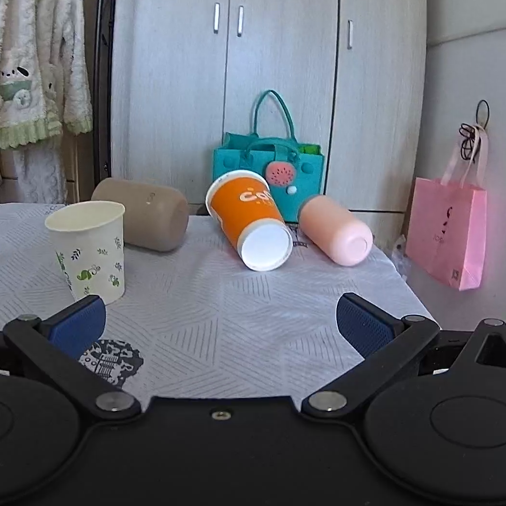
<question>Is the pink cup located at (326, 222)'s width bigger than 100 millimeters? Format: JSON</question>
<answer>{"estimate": false}</answer>
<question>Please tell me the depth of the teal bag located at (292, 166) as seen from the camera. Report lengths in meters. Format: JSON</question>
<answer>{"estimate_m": 0.901}</answer>
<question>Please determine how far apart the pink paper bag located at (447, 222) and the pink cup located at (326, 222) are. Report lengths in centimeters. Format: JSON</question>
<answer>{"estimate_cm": 65.8}</answer>
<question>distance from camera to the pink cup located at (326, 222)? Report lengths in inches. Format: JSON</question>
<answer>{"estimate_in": 16.4}</answer>
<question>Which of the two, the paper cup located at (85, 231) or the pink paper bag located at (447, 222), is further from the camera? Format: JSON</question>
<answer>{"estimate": "pink paper bag"}</answer>
